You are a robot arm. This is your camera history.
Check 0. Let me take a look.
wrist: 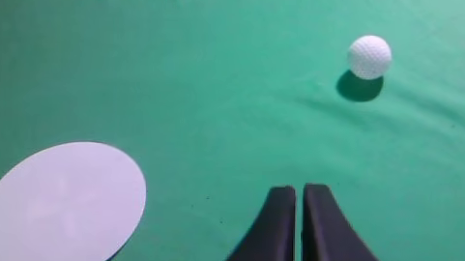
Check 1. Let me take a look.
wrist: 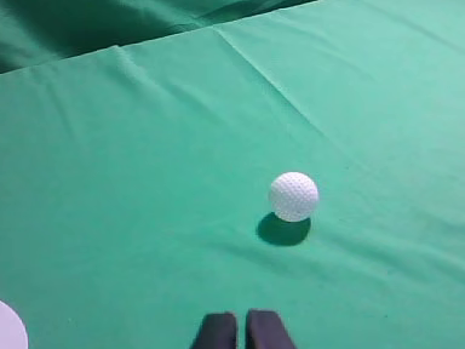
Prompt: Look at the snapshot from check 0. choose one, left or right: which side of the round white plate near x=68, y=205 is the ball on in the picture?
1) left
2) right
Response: 2

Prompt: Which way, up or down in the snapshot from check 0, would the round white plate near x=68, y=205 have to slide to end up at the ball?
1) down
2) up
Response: 2

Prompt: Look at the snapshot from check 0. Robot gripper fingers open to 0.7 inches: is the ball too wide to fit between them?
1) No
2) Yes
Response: 2

